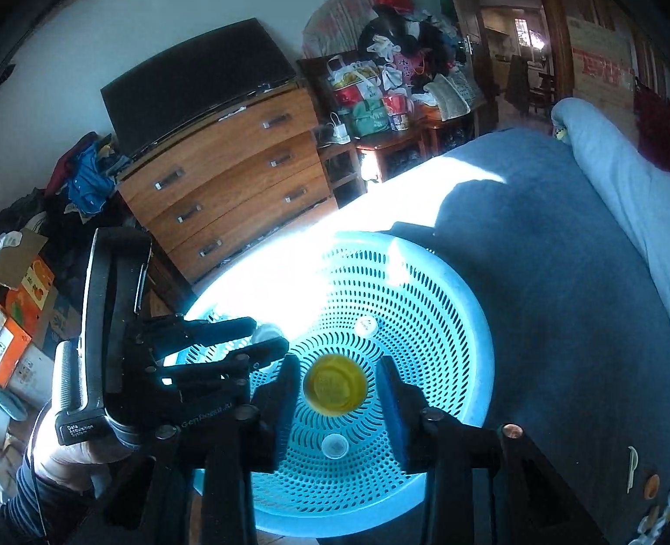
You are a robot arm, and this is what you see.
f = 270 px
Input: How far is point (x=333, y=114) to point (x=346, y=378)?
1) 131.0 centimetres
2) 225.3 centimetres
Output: 1
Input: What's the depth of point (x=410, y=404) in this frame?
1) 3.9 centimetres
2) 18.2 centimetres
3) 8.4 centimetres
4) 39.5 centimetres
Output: 3
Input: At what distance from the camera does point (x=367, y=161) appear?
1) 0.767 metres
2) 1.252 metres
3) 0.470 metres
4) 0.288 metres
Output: 2
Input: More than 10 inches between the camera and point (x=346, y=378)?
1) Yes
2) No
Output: 2
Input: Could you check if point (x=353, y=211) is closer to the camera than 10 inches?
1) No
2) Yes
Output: 1
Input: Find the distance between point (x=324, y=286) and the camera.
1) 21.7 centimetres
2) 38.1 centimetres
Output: 2
